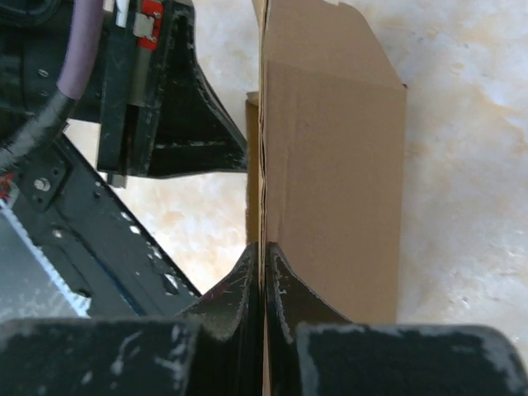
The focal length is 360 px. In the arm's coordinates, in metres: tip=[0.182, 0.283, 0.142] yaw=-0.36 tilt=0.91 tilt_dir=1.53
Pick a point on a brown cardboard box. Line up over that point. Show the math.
Brown cardboard box: at (326, 171)
Where the gripper would land: (332, 224)
Offset right in the image ~ 0.017 m
Offset up in the image ~ 0.035 m
Image right, in the arm's axes = (cos(yaw), sin(yaw)) = (cos(-0.36), sin(-0.36)) = (0.936, -0.352)
Image up, in the arm's axes = (-sin(yaw), cos(yaw)) = (0.352, 0.936)
Move = offset right * image right + offset up * image up = 0.017 * (0.936, -0.352) + 0.035 * (0.352, 0.936) = (0.028, 0.027) m
Target = tip + move = (0.182, 0.283) + (0.028, 0.027) = (0.210, 0.310) m
Length of the move = sqrt(0.028**2 + 0.027**2) = 0.039 m
Already lined up (within 0.02 m)? 0.039 >= 0.02, so no
